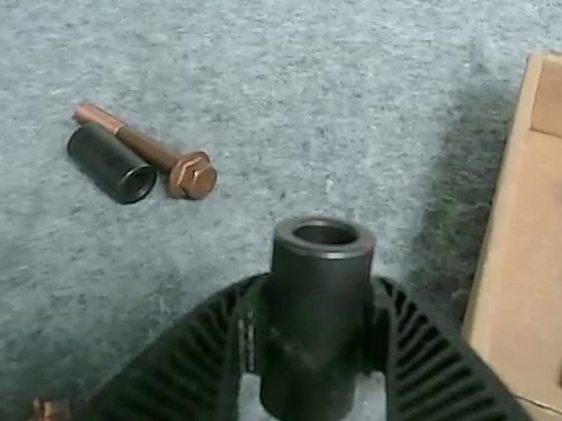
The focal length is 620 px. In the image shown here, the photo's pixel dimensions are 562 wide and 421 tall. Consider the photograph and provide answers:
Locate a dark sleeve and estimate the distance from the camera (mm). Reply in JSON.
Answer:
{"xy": [319, 257], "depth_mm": 116}

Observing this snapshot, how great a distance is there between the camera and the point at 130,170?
0.776 ft

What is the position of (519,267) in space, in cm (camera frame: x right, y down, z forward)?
(8.8, 2.1, 22.3)

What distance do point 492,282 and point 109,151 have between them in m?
0.149

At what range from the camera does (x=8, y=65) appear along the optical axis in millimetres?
300

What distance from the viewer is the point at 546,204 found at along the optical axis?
9.54 inches

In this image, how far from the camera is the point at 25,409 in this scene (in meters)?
0.195

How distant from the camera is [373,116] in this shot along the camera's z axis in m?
0.281

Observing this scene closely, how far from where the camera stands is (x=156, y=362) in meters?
0.099

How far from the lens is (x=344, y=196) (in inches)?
9.79

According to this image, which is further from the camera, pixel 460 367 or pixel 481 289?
pixel 481 289

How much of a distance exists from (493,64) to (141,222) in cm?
19.2

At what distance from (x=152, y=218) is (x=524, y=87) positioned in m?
0.152

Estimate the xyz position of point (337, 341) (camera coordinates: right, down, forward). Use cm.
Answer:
(1.1, 2.5, 12.0)

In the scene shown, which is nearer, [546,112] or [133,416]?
[133,416]

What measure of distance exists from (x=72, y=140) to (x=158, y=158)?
0.035 m

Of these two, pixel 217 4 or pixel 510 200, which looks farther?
pixel 217 4

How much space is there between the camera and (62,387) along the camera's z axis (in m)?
0.199
